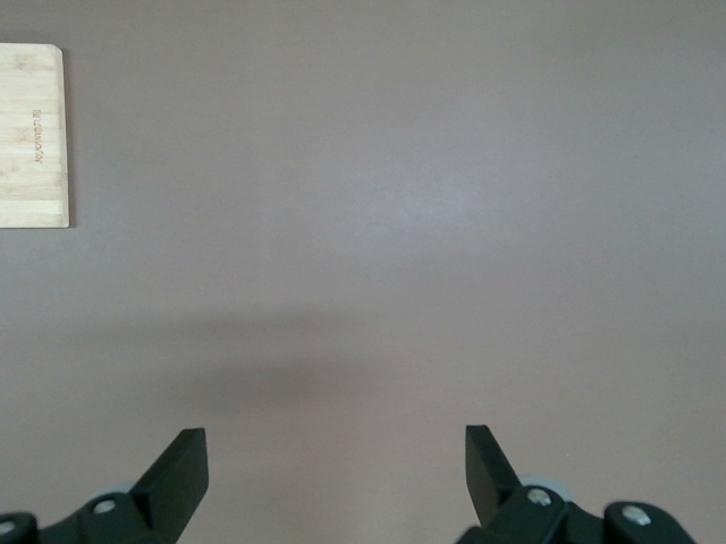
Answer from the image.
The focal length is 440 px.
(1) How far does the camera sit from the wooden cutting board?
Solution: ~584 mm
